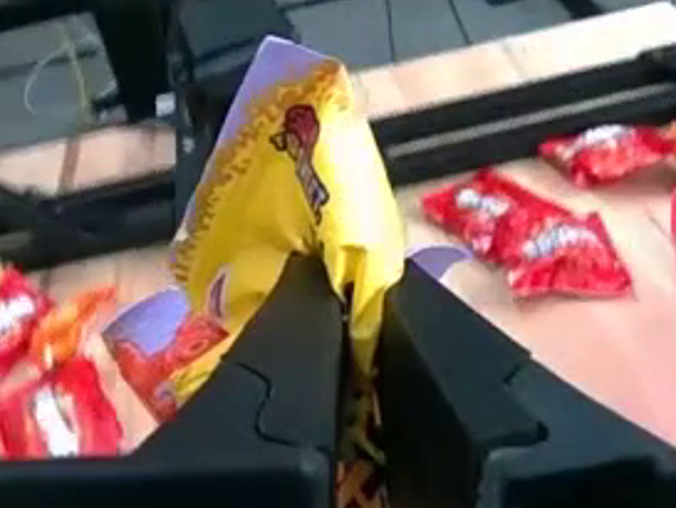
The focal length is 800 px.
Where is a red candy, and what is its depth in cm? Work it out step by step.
Pixel: (612, 152)
Edges: (557, 167), (671, 135)
Size in pixels = √((671 − 557)² + (167 − 135)²) = 118 px
Actual size ≈ 8.8 cm
Distance = focal length × actual size / size in pixels = 800 × 8.8 / 118 = 59.7 cm
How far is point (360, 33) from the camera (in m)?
2.650
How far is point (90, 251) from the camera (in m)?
0.592
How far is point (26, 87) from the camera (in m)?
2.778
